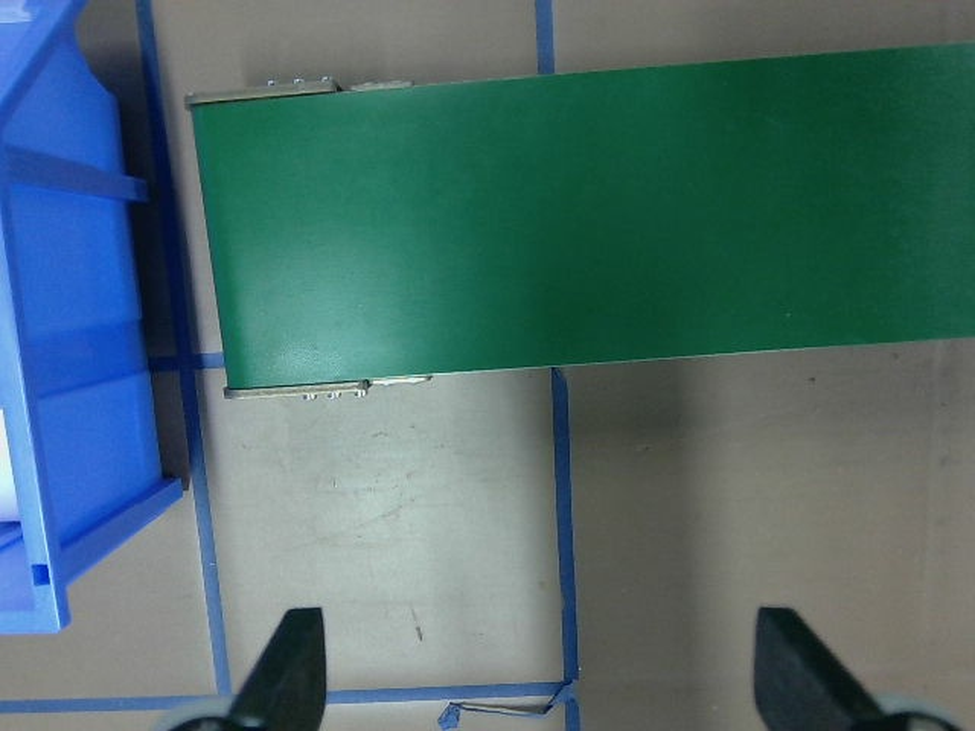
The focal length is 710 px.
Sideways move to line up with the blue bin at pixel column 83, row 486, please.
Roughly 23 cm left for the blue bin at pixel column 83, row 486.
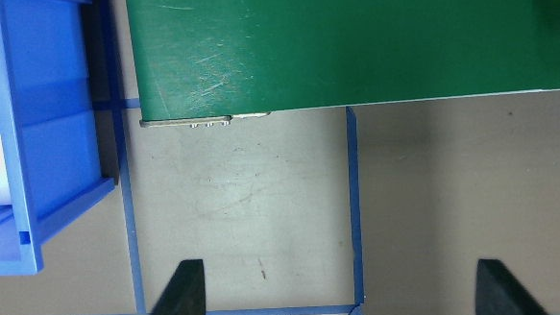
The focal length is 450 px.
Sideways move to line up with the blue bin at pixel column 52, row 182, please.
Roughly 23 cm left for the blue bin at pixel column 52, row 182.
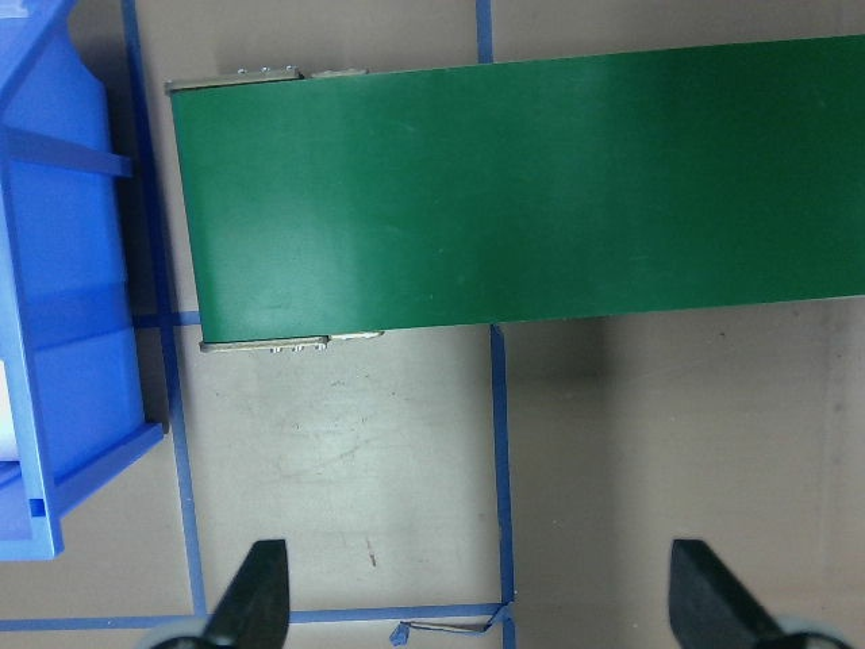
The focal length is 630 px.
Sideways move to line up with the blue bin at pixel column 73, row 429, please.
Roughly 23 cm left for the blue bin at pixel column 73, row 429.
